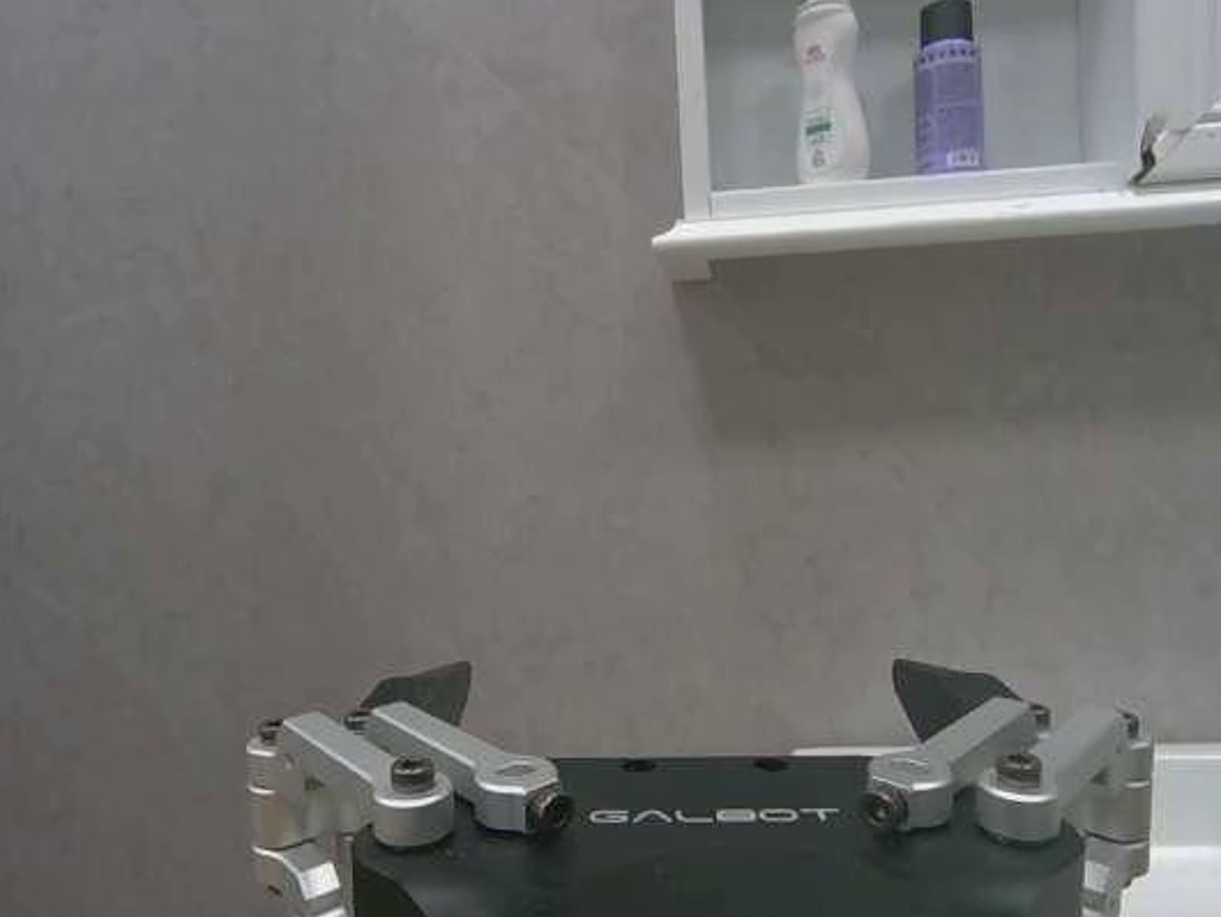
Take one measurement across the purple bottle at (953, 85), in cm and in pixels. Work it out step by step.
True size: about 4.1 cm
Edge pixels: (916, 87), (980, 84)
Size in pixels = sqrt((980 - 916)^2 + (87 - 84)^2) = 64 px
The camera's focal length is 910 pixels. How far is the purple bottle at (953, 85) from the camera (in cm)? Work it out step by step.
Distance from the camera = focal length * true size / size in pixels = 910 * 4.1 / 64 = 58.3 cm
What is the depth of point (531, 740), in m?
0.735
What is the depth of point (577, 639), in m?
0.719
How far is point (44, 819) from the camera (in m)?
0.796
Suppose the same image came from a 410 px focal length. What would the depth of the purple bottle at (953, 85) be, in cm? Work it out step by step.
Distance from the camera = focal length * true size / size in pixels = 410 * 4.1 / 64 = 26.3 cm
